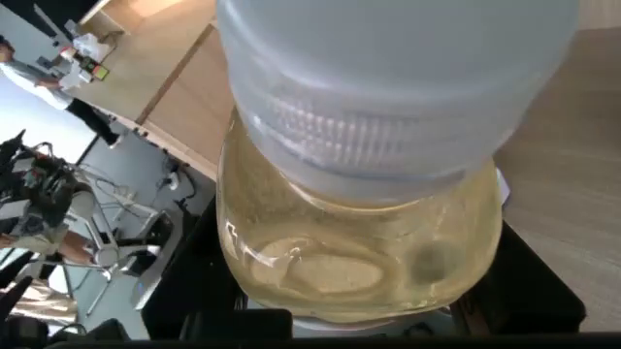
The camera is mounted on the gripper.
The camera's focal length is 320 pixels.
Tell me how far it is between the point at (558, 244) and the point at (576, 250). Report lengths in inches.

0.7 inches.

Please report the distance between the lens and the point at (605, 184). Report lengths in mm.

374 millimeters.

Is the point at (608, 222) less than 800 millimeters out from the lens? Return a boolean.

True

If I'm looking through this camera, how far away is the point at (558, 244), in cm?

37.4 centimeters.

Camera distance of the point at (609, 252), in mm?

344 millimeters.

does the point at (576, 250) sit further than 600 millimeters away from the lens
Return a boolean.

False

